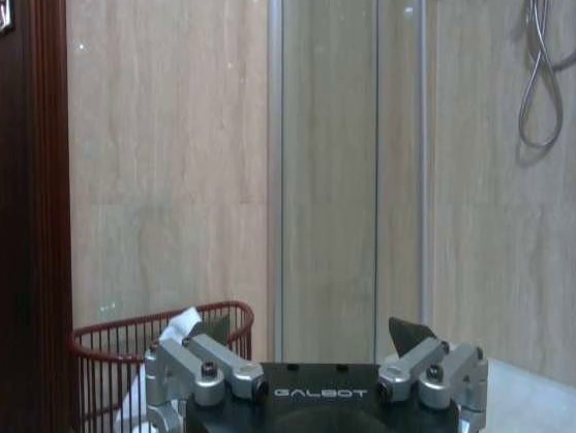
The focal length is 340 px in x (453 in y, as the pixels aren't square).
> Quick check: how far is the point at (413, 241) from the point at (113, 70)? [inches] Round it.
28 inches.
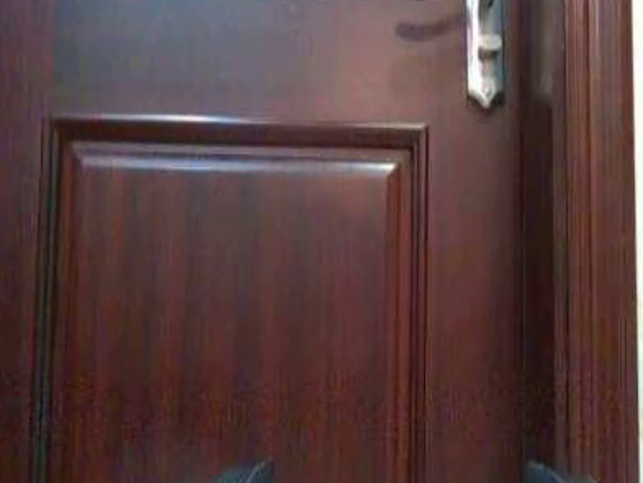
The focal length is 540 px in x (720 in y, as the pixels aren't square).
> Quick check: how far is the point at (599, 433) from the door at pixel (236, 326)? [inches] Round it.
16 inches.
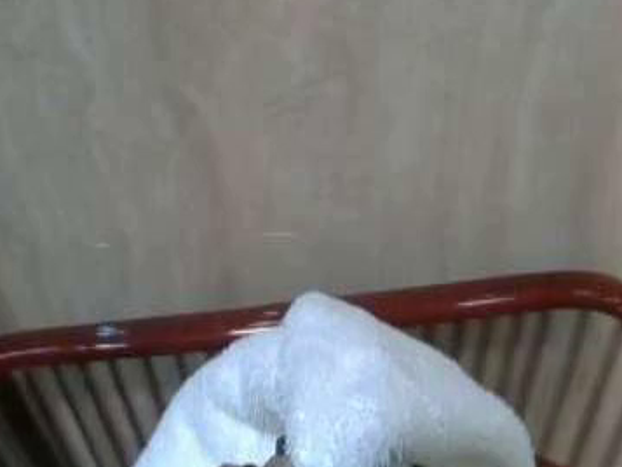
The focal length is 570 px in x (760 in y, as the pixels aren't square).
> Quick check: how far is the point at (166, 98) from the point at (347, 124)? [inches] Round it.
3 inches.
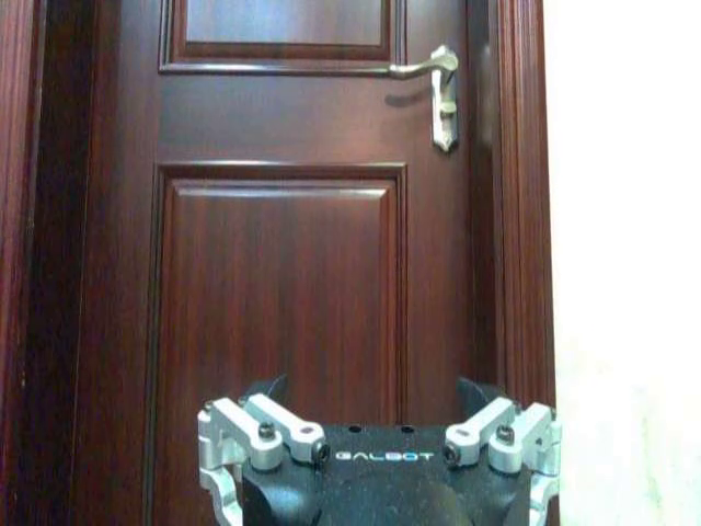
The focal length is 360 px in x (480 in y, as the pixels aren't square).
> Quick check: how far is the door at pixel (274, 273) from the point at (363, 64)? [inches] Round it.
13 inches.
